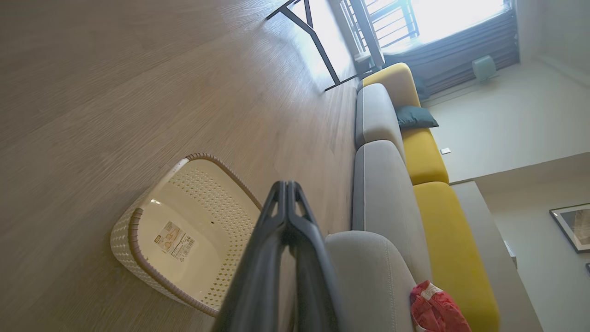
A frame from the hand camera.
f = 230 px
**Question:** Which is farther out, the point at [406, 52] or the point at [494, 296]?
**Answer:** the point at [406, 52]

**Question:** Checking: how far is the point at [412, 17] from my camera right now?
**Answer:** about 3.06 m

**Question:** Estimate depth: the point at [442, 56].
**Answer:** about 3.00 m

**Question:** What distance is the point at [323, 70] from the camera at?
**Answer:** about 1.84 m

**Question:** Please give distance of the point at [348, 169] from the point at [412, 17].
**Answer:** about 2.78 m

